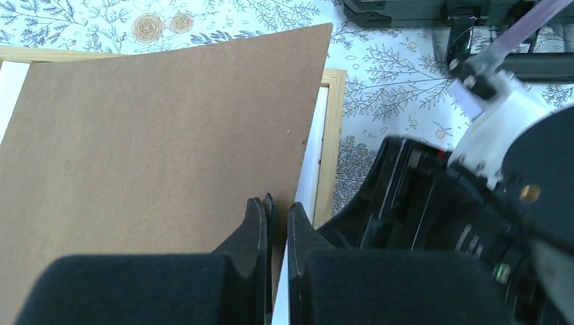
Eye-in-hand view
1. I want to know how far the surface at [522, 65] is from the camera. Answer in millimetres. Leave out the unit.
284
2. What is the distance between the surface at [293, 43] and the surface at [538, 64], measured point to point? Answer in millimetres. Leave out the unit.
261
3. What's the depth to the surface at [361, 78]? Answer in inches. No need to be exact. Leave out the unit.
13
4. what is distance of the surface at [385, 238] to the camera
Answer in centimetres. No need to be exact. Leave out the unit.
19
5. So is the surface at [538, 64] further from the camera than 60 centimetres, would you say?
no
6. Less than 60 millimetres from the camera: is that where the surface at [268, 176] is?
no
